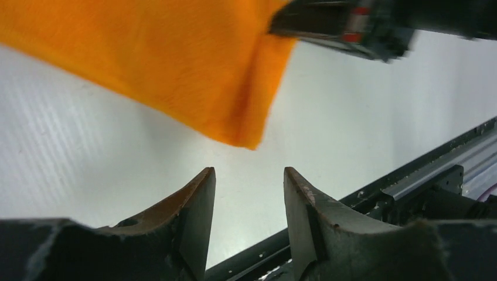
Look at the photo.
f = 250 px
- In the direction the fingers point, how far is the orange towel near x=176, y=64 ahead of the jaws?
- approximately 0.089 meters
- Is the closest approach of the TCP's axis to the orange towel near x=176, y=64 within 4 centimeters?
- no
